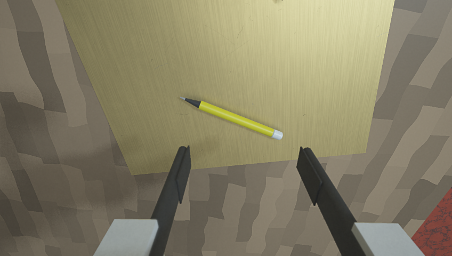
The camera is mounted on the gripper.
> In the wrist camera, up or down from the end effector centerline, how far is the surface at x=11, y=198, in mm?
Down: 119 millimeters.
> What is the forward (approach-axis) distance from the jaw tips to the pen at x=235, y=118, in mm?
61 millimeters.
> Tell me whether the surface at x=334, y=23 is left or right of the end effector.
Right.
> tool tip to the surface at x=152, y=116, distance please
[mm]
110 millimeters.
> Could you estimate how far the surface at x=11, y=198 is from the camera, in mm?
259 millimeters.
